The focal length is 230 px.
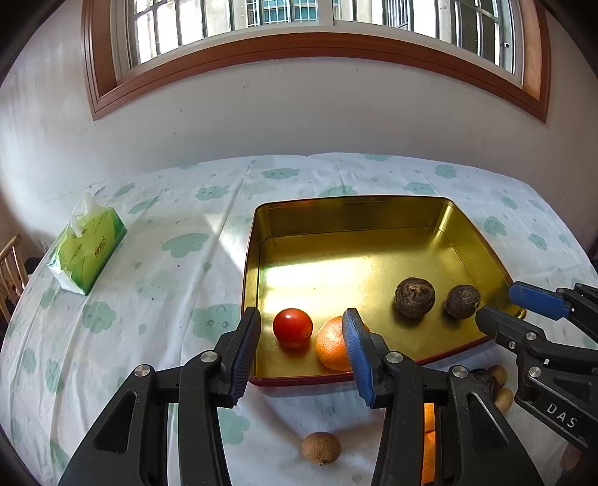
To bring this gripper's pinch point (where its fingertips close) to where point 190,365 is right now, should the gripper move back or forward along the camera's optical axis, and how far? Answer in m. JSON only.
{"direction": "back", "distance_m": 0.062}

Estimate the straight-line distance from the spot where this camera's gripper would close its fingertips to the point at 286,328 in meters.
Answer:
0.041

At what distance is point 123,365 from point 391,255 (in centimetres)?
31.0

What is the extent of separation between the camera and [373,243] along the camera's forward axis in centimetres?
25.9

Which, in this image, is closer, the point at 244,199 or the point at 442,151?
the point at 244,199

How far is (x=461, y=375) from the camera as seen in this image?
58 mm

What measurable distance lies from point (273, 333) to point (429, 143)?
0.626m

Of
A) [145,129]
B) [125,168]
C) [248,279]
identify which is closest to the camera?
[248,279]

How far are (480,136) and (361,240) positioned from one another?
608mm

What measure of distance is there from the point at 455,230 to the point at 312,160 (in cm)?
29.5

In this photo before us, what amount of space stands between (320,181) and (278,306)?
235mm

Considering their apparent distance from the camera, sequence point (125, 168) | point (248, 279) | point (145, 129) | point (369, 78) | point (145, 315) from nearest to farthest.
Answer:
point (248, 279), point (145, 315), point (369, 78), point (145, 129), point (125, 168)

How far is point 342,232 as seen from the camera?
27.3 centimetres

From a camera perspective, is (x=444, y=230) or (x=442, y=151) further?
(x=442, y=151)

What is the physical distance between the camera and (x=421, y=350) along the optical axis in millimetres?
166

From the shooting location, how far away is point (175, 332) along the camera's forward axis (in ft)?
0.611

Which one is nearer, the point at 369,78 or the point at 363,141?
the point at 369,78

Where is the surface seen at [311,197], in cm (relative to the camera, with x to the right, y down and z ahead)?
(1.5, -8.3, 33.3)

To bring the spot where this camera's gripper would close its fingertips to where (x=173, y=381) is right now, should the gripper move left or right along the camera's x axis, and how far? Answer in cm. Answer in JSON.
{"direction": "left", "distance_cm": 4.6}

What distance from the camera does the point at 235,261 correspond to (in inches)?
9.82

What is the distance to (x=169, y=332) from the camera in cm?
18.5

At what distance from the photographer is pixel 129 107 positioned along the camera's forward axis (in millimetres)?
445

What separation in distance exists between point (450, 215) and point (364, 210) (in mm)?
116

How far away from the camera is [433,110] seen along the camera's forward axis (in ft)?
1.470

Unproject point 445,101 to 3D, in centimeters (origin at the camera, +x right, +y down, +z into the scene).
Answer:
(38.5, -40.4, 42.0)

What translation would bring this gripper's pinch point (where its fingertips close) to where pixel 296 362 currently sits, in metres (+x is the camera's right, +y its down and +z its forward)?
(-0.003, 0.052, 0.038)

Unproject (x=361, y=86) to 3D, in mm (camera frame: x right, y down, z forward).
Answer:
(148, -404, 435)
